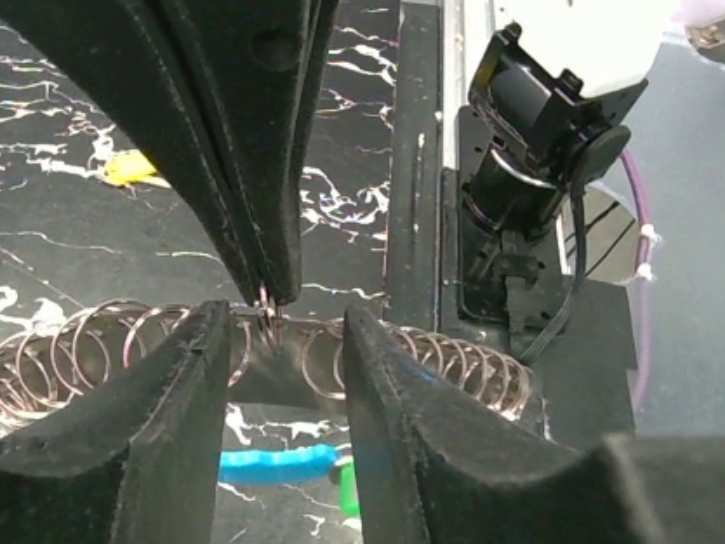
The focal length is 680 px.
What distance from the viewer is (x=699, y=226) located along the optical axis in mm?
535

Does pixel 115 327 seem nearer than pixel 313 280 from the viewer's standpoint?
Yes

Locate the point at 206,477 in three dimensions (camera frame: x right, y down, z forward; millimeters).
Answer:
(-25, 33, 110)

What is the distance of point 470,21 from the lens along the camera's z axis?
0.634 meters

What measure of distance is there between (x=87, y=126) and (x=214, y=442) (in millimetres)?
423

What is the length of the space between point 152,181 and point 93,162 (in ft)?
0.151

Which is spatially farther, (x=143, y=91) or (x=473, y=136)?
(x=473, y=136)

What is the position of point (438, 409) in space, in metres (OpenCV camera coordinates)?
(0.010, 0.017, 0.090)

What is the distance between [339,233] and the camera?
0.467 meters

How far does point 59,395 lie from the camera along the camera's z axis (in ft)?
0.539

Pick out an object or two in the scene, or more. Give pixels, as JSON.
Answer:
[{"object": "keyring", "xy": [54, 357]}]

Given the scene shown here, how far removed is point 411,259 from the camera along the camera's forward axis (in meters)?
0.470

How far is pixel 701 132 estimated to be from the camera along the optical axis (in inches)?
23.61

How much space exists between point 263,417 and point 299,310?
0.075m

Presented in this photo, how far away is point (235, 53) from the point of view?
103mm

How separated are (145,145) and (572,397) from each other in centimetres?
36.5

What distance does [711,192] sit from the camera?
0.559 m

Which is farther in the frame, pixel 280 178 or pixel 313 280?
pixel 313 280
